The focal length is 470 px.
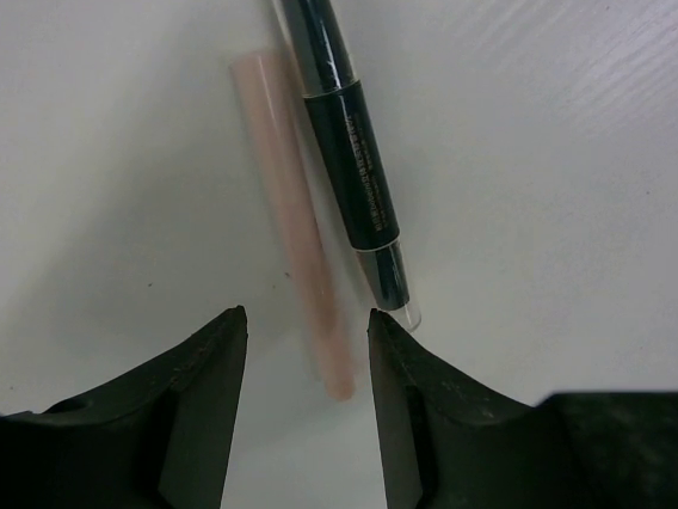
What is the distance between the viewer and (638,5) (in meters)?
0.125

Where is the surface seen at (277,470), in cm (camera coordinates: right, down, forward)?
(-3.0, 10.4, 22.3)

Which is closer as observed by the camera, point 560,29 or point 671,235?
point 560,29

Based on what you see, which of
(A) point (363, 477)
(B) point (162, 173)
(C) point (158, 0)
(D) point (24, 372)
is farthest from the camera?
(A) point (363, 477)

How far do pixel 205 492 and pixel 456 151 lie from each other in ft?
0.380

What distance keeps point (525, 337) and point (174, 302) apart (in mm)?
135

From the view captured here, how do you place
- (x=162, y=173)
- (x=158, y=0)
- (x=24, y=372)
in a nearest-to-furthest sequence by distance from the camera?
(x=158, y=0) < (x=162, y=173) < (x=24, y=372)

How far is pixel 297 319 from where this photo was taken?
17.8 centimetres

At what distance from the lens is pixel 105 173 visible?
15.1cm

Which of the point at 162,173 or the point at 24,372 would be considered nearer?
the point at 162,173

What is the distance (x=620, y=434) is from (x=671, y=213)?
0.501 ft

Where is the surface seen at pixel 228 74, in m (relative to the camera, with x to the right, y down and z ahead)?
(-0.032, -0.052, 0.135)

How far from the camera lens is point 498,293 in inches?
6.71

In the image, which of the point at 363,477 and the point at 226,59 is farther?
the point at 363,477

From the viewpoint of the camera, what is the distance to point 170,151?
0.147 metres

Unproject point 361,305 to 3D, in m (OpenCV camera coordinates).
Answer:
(0.008, 0.019, 0.174)

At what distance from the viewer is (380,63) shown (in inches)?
5.26

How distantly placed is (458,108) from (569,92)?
3.2 cm

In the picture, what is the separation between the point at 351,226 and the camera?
0.145 meters

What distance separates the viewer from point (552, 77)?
0.134 m

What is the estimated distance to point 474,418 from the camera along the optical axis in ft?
0.212

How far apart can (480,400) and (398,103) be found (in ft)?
0.302

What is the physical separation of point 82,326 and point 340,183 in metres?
0.122
